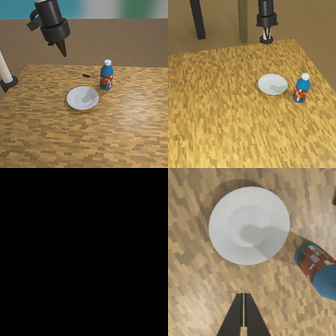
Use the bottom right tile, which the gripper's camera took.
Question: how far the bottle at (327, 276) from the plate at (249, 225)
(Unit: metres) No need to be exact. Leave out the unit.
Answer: 0.16

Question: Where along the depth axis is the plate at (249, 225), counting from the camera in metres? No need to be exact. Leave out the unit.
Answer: 0.35

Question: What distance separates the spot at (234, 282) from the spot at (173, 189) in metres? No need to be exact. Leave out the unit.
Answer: 0.22

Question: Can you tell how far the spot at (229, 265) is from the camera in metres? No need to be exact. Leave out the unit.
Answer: 0.39

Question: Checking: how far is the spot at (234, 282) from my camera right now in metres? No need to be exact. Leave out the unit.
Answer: 0.41

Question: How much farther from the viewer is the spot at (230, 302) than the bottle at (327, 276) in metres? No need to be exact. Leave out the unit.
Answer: 0.13

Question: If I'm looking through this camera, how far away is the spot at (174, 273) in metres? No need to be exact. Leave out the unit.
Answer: 0.38

